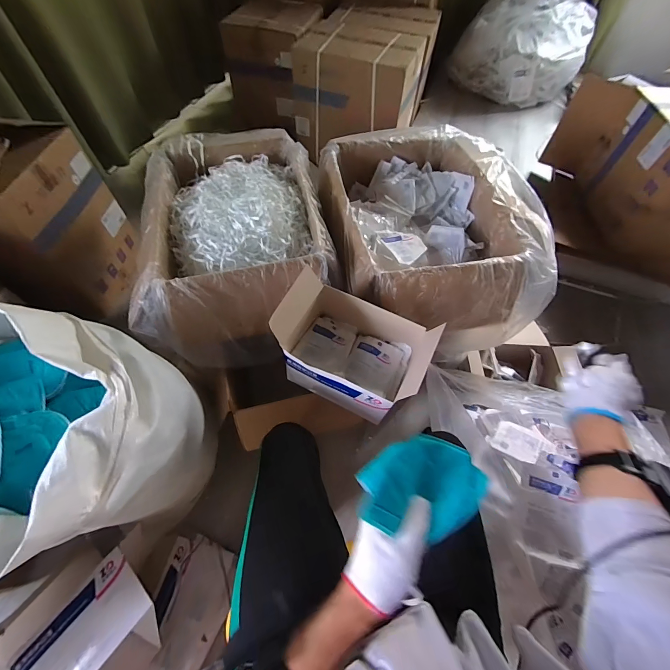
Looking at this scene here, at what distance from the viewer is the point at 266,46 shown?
1.728 metres

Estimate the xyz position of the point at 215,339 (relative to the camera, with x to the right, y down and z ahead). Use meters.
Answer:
(-0.311, 0.011, 0.845)

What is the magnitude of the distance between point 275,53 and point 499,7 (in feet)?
4.521

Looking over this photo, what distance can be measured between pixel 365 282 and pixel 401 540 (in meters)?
0.603

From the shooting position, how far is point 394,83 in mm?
1487

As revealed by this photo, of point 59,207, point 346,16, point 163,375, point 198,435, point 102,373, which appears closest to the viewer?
point 102,373

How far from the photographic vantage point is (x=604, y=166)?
1.520 meters

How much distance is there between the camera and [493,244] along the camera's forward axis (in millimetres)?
975

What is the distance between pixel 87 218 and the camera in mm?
1219

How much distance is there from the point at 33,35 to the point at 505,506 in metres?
2.335

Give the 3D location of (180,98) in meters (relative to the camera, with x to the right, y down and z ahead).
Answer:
(-1.002, -1.531, 2.099)

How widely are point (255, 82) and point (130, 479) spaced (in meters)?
2.198

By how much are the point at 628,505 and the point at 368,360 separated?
0.531 meters

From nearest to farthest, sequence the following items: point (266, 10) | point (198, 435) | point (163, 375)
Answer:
point (163, 375) → point (198, 435) → point (266, 10)

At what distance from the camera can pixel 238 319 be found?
838mm

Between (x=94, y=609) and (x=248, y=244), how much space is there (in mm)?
900

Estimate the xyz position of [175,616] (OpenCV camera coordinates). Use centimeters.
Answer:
(-39.3, 69.4, 80.0)

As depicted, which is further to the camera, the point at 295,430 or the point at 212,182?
the point at 212,182

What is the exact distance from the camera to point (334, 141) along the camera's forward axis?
1.076 meters

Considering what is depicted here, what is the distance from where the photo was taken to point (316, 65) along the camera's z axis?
153.6cm

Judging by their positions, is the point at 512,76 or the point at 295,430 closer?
the point at 295,430

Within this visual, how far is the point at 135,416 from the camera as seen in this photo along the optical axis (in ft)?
1.708
